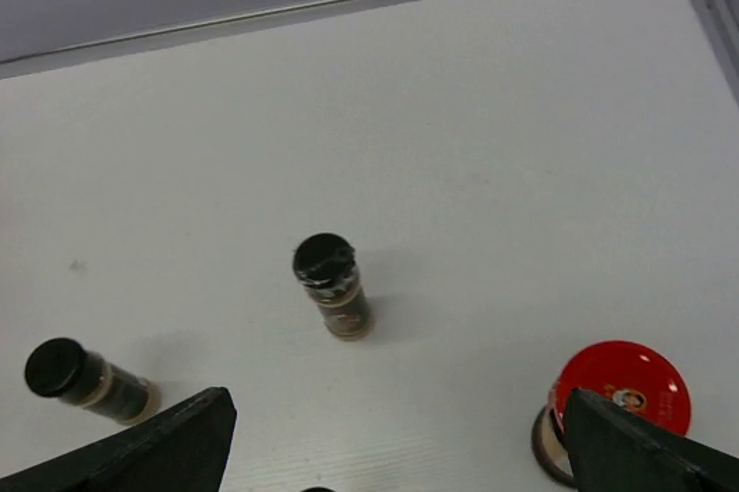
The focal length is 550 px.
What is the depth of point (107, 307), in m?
0.48
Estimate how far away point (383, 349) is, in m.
0.44
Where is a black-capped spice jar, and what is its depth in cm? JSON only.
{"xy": [68, 373], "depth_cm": 34.8}
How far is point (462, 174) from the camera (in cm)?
49.1
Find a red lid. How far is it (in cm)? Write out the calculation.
Pixel: (621, 370)
Opposite edges: (557, 380), (687, 390)
Size in pixels = √((687 − 557)² + (390 − 380)²) = 130 px
Actual size ≈ 6.3 cm
Depth = focal length × actual size ÷ size in pixels = 550 × 6.3 ÷ 130 = 26.7 cm
